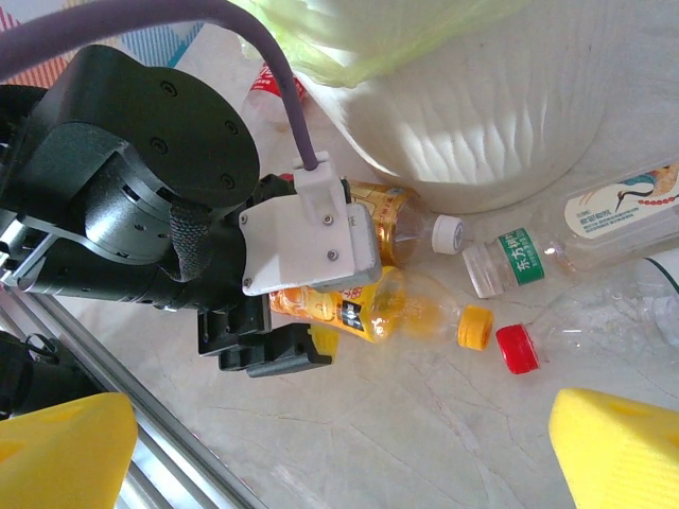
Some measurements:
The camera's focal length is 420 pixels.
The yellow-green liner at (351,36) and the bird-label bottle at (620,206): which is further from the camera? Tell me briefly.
The bird-label bottle, by depth.
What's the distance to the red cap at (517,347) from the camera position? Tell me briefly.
Somewhere near 27.0 cm.
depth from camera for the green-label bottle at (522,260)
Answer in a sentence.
I'd say 28.9 cm.
